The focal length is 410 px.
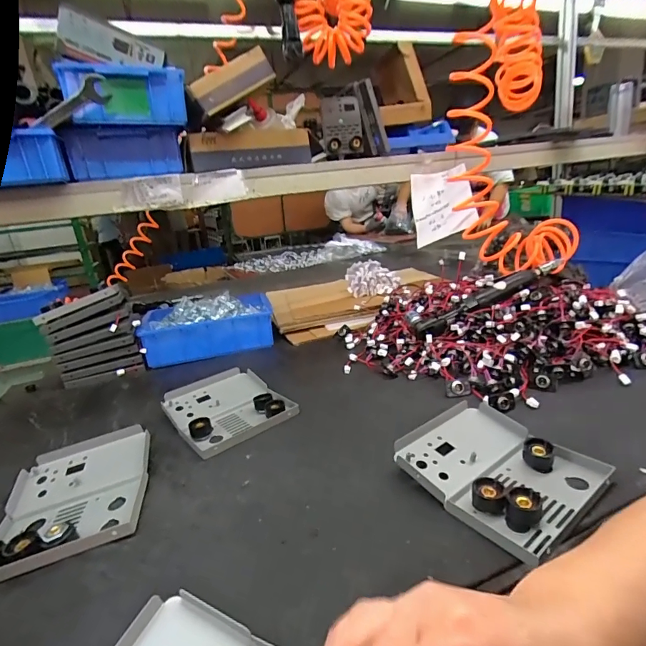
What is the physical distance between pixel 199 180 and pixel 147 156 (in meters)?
0.11

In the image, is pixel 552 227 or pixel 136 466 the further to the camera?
pixel 552 227

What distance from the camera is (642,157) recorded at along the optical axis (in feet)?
4.96

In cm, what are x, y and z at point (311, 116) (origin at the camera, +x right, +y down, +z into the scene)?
(-3.0, -53.4, 104.6)

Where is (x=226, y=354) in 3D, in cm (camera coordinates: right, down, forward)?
(-21.6, 7.0, 91.1)

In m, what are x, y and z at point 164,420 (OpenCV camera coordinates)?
(-0.250, 0.154, 0.639)

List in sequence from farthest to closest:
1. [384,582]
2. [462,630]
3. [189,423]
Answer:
[189,423], [384,582], [462,630]

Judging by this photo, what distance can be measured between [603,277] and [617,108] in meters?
0.60

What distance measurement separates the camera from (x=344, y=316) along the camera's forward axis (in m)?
0.99

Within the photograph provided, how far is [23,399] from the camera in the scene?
826mm

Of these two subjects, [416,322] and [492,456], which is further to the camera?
[416,322]

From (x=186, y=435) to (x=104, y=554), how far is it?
0.20 meters

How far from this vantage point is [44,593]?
0.37 meters

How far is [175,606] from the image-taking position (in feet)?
1.01

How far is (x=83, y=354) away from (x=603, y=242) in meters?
1.26

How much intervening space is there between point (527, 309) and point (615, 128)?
1.06 metres

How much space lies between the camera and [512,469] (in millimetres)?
445

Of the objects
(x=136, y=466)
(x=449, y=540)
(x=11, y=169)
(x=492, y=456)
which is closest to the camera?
(x=449, y=540)

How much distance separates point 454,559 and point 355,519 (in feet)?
0.31

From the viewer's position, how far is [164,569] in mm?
369

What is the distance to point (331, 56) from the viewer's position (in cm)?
80.5

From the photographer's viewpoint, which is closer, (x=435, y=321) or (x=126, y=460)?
(x=126, y=460)

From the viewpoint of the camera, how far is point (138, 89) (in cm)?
75.0
